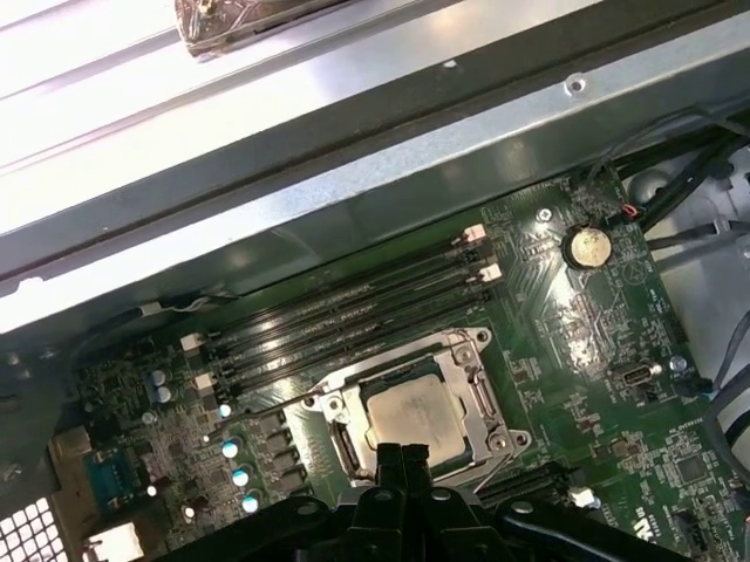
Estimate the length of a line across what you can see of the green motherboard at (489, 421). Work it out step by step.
Physical span ≈ 28.3 cm
Opposite edges: (163, 532), (689, 354)
Span in the image = √((689 − 163)² + (532 − 354)²) = 555 px
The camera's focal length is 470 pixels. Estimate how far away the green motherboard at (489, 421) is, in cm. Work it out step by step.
Distance from the camera = focal length × physical span / span in the image = 470 × 28.3 / 555 = 24.0 cm
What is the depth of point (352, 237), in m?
0.200
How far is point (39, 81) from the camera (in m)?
0.274
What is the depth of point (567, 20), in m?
0.089
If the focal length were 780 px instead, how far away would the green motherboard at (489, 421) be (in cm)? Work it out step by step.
Distance from the camera = focal length × physical span / span in the image = 780 × 28.3 / 555 = 39.8 cm
